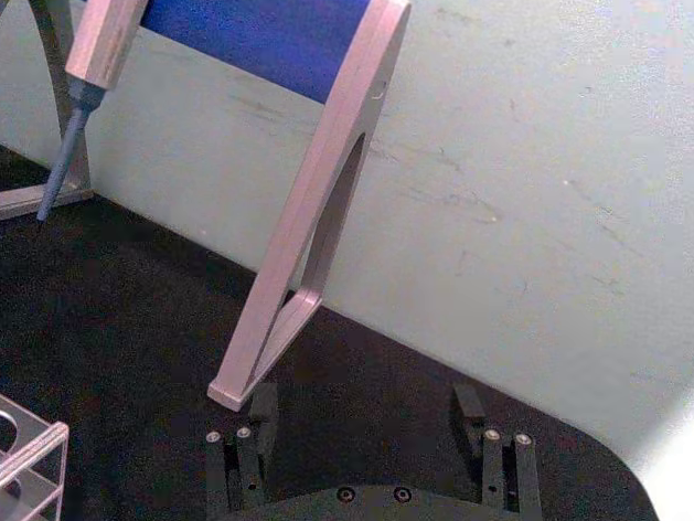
Of the two, the surface at x=87, y=456 and the surface at x=565, y=264, the farther is the surface at x=565, y=264.
The distance from the surface at x=87, y=456 to the surface at x=359, y=203 is 28.3 cm.
The range from the camera to the surface at x=402, y=306 is 43.2 cm.
Measured from the camera, the closer of the surface at x=359, y=203 and the surface at x=565, y=155 is the surface at x=565, y=155.
Along the camera's viewing axis, the surface at x=178, y=275 is 40.8 cm out.
The estimated depth of the surface at x=171, y=104 from the camera is 43.1 cm.
